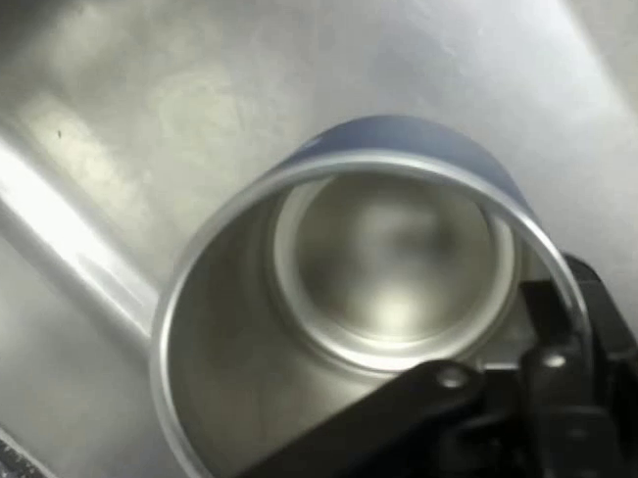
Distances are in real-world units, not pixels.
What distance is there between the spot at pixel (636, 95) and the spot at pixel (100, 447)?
34.7 cm
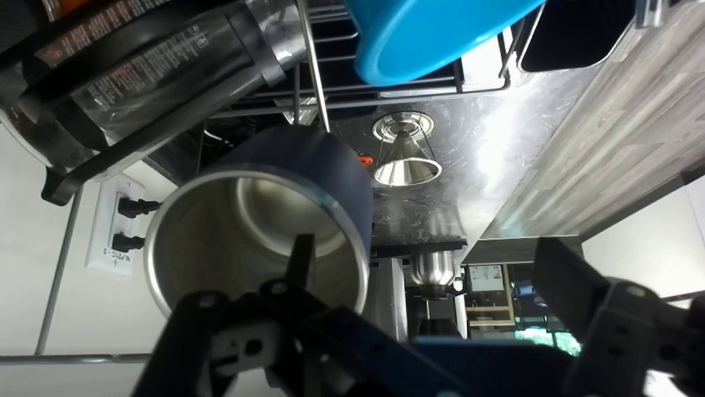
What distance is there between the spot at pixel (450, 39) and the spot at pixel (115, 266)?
44.8 cm
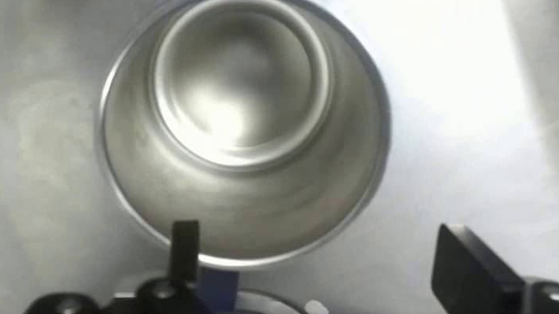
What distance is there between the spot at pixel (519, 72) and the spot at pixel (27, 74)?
21.4 cm
